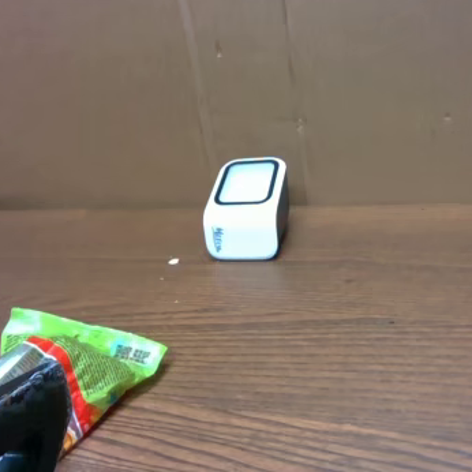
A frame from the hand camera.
Input: To get my fingers lined up with the green packet, which way and how far do I move sideways? A rough figure will do.
Output: 141 millimeters to the left
Input: How much farther forward along the tool axis is the green packet than the fingertips? A rough figure will do.
Output: 207 millimeters
